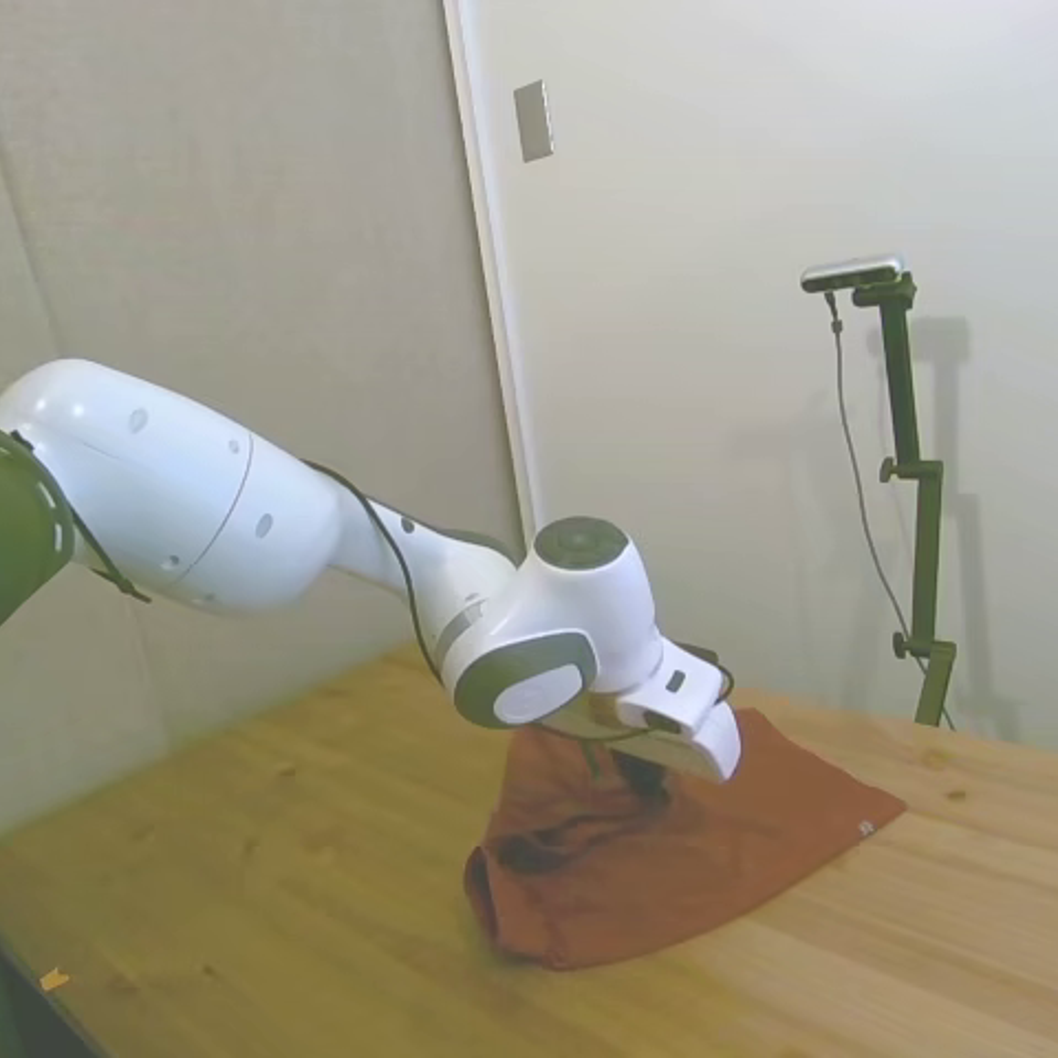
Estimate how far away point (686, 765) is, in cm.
75.7
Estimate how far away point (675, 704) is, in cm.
70.0
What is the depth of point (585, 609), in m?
0.64
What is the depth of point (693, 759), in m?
0.74
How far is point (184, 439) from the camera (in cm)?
46.5
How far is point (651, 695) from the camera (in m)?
0.70
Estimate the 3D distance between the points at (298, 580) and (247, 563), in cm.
3.8
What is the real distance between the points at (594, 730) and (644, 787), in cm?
9.4
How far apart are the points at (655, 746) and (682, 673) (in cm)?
8.4
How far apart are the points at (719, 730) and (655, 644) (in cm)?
9.0
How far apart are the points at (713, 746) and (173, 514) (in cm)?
44.7
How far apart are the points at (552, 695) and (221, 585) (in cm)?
25.6
